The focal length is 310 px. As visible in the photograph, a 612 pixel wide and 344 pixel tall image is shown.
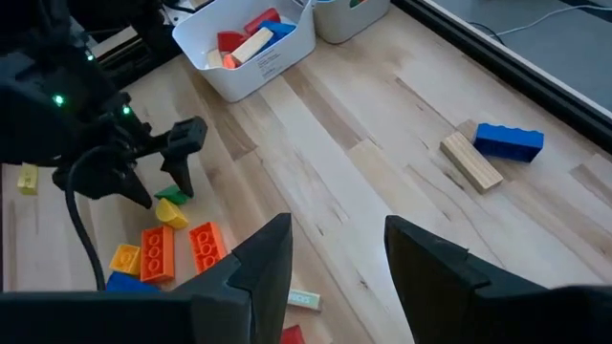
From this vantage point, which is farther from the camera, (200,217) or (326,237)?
(200,217)

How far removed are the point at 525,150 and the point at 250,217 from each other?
32.5 centimetres

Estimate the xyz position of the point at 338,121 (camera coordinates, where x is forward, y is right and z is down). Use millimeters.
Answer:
(432, 40, -73)

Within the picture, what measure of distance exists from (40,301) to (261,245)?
0.049 meters

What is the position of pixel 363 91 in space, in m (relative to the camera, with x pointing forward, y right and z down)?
(0.447, 0.077, -0.119)

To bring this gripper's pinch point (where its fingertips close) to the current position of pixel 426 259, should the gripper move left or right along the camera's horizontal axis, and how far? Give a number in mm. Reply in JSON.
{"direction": "right", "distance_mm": 18}

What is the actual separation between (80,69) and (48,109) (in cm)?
7.1

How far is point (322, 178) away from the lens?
1.302ft

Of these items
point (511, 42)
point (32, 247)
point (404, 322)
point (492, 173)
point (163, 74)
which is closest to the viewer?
point (404, 322)

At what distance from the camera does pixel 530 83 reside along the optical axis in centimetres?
37.4

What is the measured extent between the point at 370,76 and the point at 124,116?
323 mm

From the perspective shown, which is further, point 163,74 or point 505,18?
point 505,18

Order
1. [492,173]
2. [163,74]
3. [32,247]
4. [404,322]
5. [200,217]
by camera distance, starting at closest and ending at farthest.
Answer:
1. [404,322]
2. [492,173]
3. [200,217]
4. [32,247]
5. [163,74]

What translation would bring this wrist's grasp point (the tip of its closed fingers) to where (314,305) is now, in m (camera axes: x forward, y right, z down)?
(0.198, -0.007, 0.111)

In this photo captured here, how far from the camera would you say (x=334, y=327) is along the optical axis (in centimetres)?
31.6

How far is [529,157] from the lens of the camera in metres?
0.340

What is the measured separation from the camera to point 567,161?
1.112 feet

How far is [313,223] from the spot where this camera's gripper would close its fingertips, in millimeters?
266

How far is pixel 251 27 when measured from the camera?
1.725ft

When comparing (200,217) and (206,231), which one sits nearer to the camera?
(206,231)

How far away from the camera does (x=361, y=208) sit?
36.7 cm

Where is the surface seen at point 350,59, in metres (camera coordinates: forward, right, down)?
(0.480, 0.062, -0.177)

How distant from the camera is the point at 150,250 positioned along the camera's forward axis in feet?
1.236

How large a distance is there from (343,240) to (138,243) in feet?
0.899

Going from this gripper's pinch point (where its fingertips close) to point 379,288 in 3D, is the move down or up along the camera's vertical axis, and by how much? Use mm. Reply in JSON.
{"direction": "down", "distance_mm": 100}

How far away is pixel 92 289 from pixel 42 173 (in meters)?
0.254

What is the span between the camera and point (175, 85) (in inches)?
21.42
